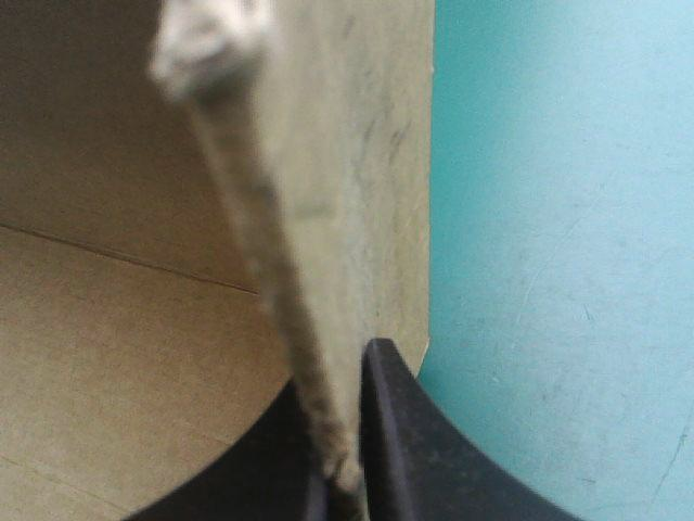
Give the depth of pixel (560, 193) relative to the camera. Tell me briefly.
Looks like 26.3 cm.
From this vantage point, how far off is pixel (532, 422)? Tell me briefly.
Somewhere near 21.6 cm.
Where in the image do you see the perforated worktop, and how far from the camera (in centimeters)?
The camera can't see the perforated worktop from here.
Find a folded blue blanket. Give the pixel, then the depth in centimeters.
I'd need a view that shows the folded blue blanket, and this one doesn't.
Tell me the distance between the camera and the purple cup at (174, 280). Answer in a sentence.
I don't see the purple cup anywhere in the frame.
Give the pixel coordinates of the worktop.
(564, 272)
